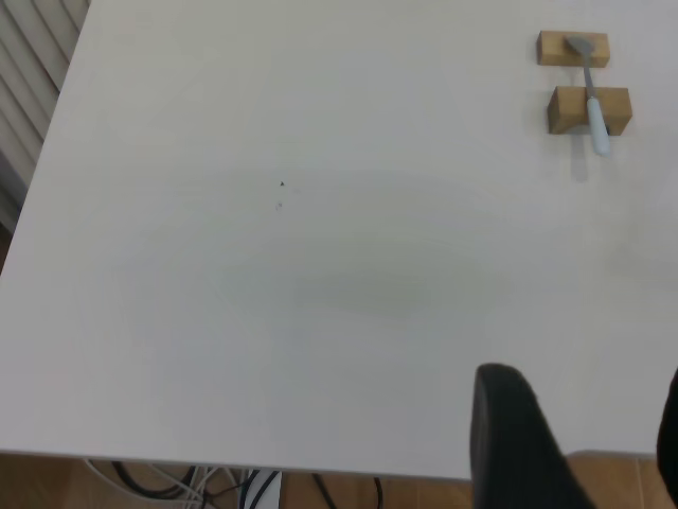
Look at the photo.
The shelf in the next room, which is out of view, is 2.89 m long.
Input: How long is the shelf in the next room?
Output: 2.89 m
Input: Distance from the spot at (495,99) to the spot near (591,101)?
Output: 87 mm
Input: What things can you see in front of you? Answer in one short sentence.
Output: I can see a white table, two wooden blocks, a small tool with a pale handle lying across them, some cables, and my dark gripper fingers.
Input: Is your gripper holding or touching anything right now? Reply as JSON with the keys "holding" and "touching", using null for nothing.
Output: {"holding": null, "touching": null}
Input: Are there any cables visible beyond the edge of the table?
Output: Yes, several cables can be seen beyond the table's edge.
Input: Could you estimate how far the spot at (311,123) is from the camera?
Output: 583 mm
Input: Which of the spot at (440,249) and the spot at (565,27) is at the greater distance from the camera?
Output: the spot at (565,27)
